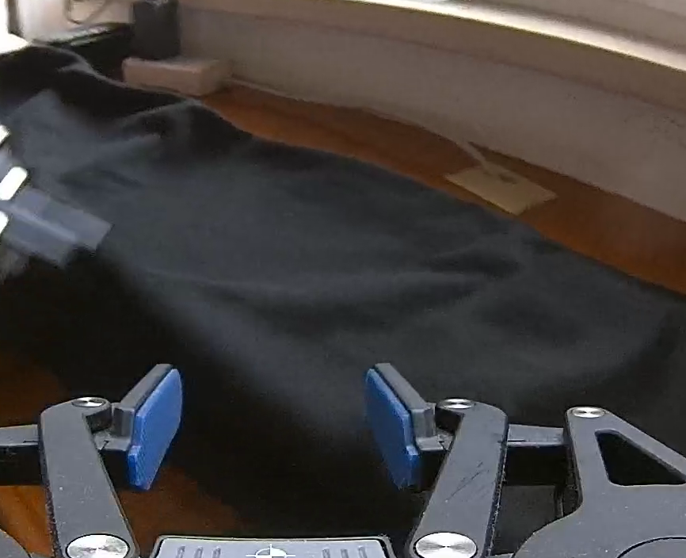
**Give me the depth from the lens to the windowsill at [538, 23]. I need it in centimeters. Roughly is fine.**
40 cm

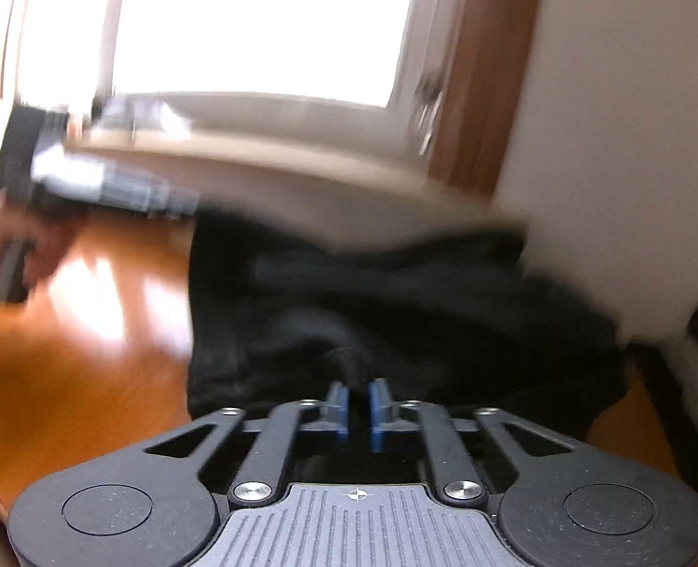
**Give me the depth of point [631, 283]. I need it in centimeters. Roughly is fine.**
35 cm

